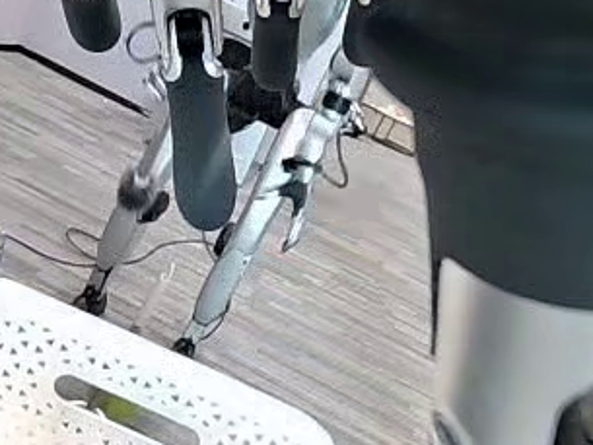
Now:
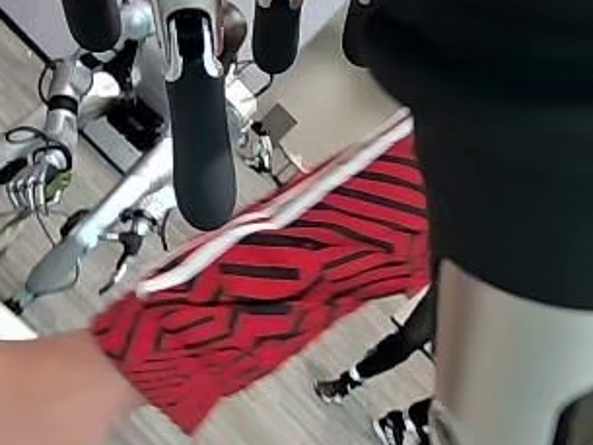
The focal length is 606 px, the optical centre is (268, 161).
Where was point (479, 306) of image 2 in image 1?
on the gripper
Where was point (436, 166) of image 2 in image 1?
on the gripper
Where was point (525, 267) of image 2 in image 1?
on the gripper
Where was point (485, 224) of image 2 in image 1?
on the gripper
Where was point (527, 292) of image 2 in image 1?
on the gripper
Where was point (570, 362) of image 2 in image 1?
on the gripper
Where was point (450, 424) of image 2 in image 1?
on the gripper
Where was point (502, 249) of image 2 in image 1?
on the gripper
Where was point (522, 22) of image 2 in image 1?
on the gripper
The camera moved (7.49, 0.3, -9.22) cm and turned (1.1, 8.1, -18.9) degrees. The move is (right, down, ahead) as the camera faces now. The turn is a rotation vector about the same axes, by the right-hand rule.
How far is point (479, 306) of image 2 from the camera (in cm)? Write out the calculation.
Match in image 1: it moves with the camera, so can't triangulate
Estimated depth ≈ 6.9 cm
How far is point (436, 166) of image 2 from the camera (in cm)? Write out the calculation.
Match in image 1: it moves with the camera, so can't triangulate
Estimated depth ≈ 6.5 cm
